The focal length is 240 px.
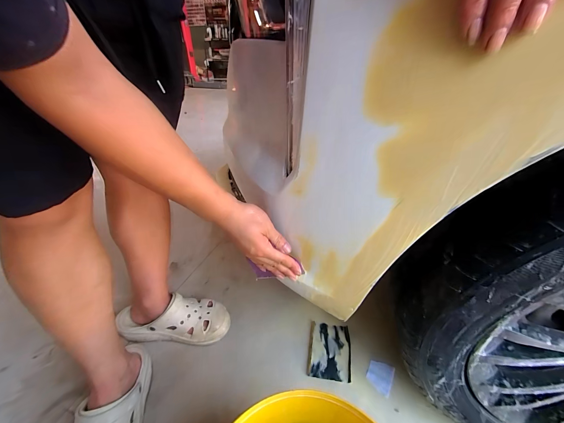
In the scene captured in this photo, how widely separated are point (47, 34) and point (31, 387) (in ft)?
2.402

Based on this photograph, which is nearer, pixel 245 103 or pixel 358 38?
pixel 358 38

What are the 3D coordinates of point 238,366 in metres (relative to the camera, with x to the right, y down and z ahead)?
(-0.106, 0.379, 0.584)

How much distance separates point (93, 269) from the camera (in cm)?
43.3

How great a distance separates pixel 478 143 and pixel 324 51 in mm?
181

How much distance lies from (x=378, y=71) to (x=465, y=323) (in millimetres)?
325

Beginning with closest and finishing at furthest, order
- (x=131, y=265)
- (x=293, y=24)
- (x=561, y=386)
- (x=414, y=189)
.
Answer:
(x=414, y=189)
(x=293, y=24)
(x=561, y=386)
(x=131, y=265)

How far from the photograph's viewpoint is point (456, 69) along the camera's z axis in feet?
0.651

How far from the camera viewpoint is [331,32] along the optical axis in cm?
25.3

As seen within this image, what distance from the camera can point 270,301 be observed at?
75.2 cm

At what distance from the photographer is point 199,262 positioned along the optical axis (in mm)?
872

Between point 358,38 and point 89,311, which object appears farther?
point 89,311

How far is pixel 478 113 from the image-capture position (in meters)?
0.203

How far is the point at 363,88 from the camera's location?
25.4cm

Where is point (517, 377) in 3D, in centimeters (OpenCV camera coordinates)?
(36.3, 25.6, 36.8)

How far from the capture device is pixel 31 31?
0.564 ft

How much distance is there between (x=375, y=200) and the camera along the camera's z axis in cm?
29.0

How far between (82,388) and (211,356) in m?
0.273

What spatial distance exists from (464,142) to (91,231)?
56.0cm

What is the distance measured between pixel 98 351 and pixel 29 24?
0.501 metres

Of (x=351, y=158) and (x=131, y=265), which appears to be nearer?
(x=351, y=158)

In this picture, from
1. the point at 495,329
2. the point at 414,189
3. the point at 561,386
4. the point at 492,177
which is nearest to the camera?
the point at 492,177

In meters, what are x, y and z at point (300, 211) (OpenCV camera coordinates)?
(0.029, 0.000, 0.375)
